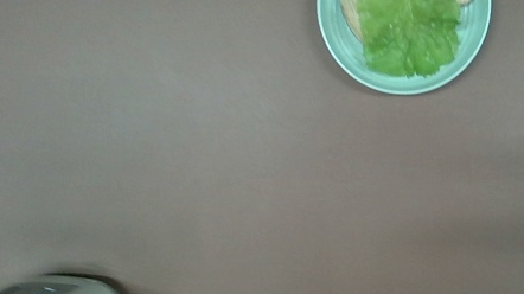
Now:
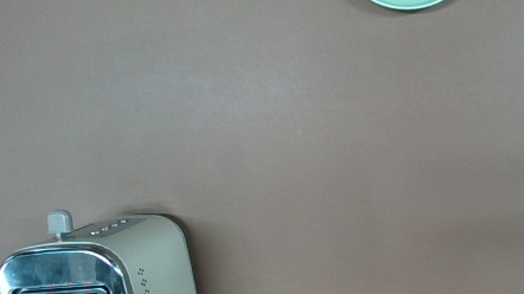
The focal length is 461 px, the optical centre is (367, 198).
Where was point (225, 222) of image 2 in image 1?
[170, 292]
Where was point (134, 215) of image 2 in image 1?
[67, 276]
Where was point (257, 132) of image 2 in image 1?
[215, 201]
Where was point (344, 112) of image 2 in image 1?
[313, 191]
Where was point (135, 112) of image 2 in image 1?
[82, 162]
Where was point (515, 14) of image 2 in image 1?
[510, 110]
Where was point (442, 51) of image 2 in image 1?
[427, 139]
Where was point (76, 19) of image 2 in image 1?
[25, 54]
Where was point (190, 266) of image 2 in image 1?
out of view
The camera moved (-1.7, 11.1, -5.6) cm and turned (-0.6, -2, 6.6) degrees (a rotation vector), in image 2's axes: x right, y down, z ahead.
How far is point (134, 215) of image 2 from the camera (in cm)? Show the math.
In image 1: (67, 276)
Lens distortion: small
Corrected for the turn = (67, 276) rotated by (0.6, 2, -6.6) degrees = (100, 302)
Shift in y = 302 − 215 = 87 px
Pixels from centre = 302 − 198 = 104 px
Depth = (focal length × move down − pixels from centre × move ahead) ÷ shift = (461 × 11.1 − 104 × (-5.6)) ÷ 87 = (5117.1 − (-582.4)) ÷ 87 = 5699.5 ÷ 87 = 65.5 cm
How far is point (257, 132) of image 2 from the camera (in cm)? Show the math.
In image 1: (215, 201)
Lens distortion: small
Corrected for the turn = (215, 201) rotated by (0.6, 2, -6.6) degrees = (234, 213)
Shift in y = 213 − 132 = 81 px
Pixels from centre = 213 − 198 = 15 px
Depth = (focal length × move down − pixels from centre × move ahead) ÷ shift = (461 × 11.1 − 15 × (-5.6)) ÷ 81 = (5117.1 − (-84)) ÷ 81 = 5201.1 ÷ 81 = 64.2 cm
